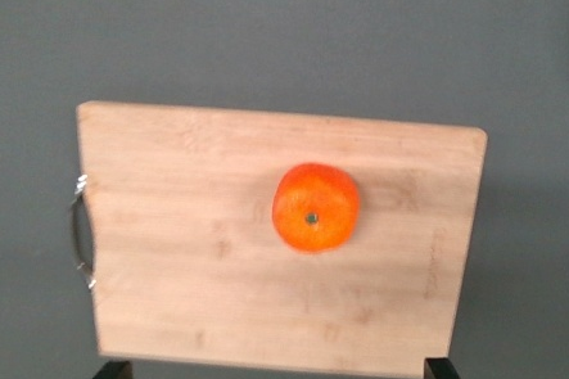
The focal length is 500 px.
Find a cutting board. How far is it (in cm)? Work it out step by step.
Position in the image: (201, 284)
Endpoints: (92, 227), (466, 255)
Span in the image = √((466 - 92)² + (255 - 227)²) = 375 px
True span ≈ 32.7 cm
Distance from the camera = focal length · true span / span in the image = 500 · 32.7 / 375 = 43.6 cm
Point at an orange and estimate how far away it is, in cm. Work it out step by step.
Position in the image: (315, 210)
Endpoints: (315, 163), (315, 251)
Span in the image = 251 - 163 = 88 px
True span ≈ 6.8 cm
Distance from the camera = focal length · true span / span in the image = 500 · 6.8 / 88 = 38.6 cm
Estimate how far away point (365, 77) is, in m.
0.398
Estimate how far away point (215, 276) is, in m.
0.446
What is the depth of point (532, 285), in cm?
45.2
